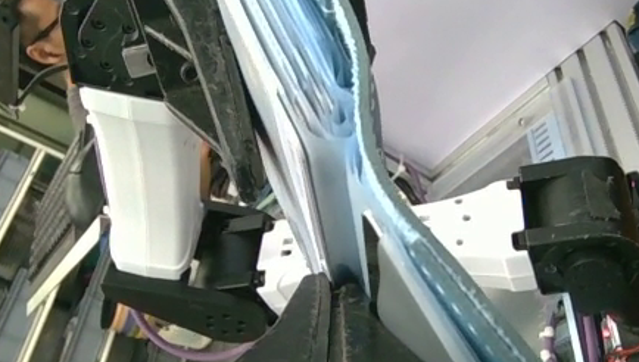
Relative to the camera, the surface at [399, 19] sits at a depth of 26.4 inches.
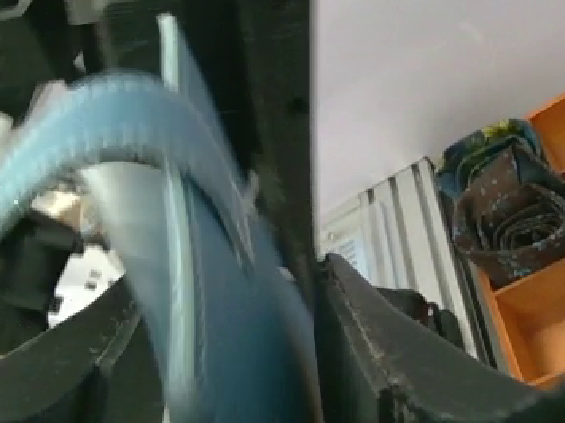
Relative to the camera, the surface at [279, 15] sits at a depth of 7.4 inches.
